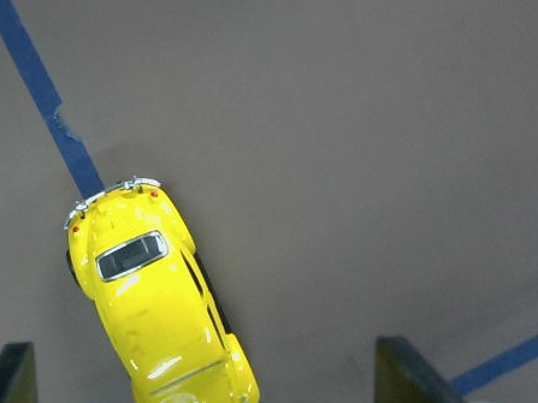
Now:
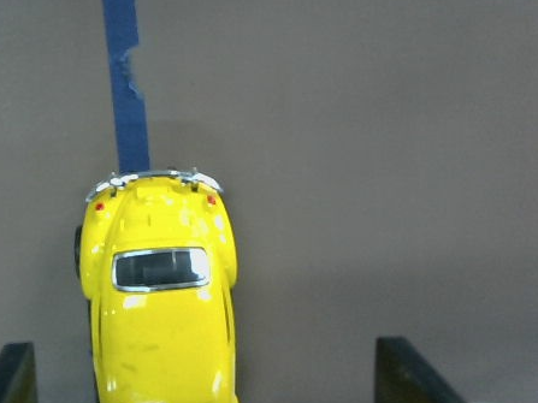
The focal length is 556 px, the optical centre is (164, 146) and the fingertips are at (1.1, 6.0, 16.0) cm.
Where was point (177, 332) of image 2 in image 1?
[157, 295]
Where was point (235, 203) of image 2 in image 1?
[175, 192]
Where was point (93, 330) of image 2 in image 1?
[102, 320]
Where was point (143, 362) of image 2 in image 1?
[140, 325]
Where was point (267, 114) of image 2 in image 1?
[175, 119]
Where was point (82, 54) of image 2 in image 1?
[23, 125]
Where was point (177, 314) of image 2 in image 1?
[153, 282]
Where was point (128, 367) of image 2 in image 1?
[131, 333]
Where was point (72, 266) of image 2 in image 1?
[73, 281]
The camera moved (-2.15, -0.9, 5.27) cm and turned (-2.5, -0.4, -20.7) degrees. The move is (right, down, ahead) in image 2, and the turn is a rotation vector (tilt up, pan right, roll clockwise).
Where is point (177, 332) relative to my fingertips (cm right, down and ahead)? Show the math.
Same point in image 1: (157, 295)
Lens distortion: small
With the camera's turn undone = (157, 295) rotated by (2.5, 0.4, 20.7) degrees = (113, 259)
Disparity in y = 259 − 332 = -73 px
Pixels from centre = 259 − 146 = 113 px
Depth = (focal length × move down − pixels from centre × move ahead) / disparity = (556 × (-0.9) − 113 × 5.27) / (-73) = (-500.4 − 595.51) / (-73) = -1095.91 / (-73) = 15.0 cm
Right of the camera = (x − centre x) × depth / focal length = (177 − 164) × 15.0 / 556 = 0.4 cm
Down from the camera = (y − centre y) × depth / focal length = (332 − 146) × 15.0 / 556 = 5.0 cm
Offset = (right, down, depth) − fingertips = (0.4, 5.0, 15.0) − (1.1, 6.0, 16.0) = (-0.7, -1.0, -1.0) cm
Between the fingers? maybe
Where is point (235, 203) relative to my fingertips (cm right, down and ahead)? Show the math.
Same point in image 1: (175, 192)
Lens distortion: small
With the camera's turn undone = (175, 192) rotated by (2.5, 0.4, 20.7) degrees = (166, 170)
Disparity in x = 166 − 235 = -69 px
Pixels from centre = 166 − 164 = 2 px
Depth = (focal length × move right − pixels from centre × move ahead) / disparity = (556 × (-2.15) − 2 × 5.27) / (-69) = (-1195.4 − 10.54) / (-69) = -1205.94 / (-69) = 17.5 cm
Right of the camera = (x − centre x) × depth / focal length = (235 − 164) × 17.5 / 556 = 2.2 cm
Down from the camera = (y − centre y) × depth / focal length = (203 − 146) × 17.5 / 556 = 1.8 cm
Offset = (right, down, depth) − fingertips = (2.2, 1.8, 17.5) − (1.1, 6.0, 16.0) = (1.1, -4.2, 1.5) cm
Between the fingers? no
